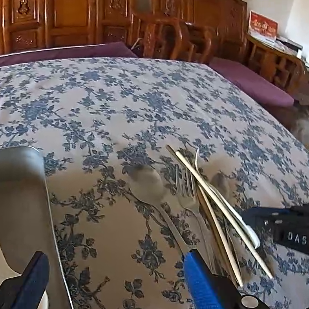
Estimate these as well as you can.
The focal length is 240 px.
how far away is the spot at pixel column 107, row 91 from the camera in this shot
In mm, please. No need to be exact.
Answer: 476 mm
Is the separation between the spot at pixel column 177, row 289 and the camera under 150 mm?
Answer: no
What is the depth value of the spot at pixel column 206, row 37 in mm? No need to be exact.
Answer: 852 mm
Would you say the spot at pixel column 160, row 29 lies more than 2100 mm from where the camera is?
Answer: no
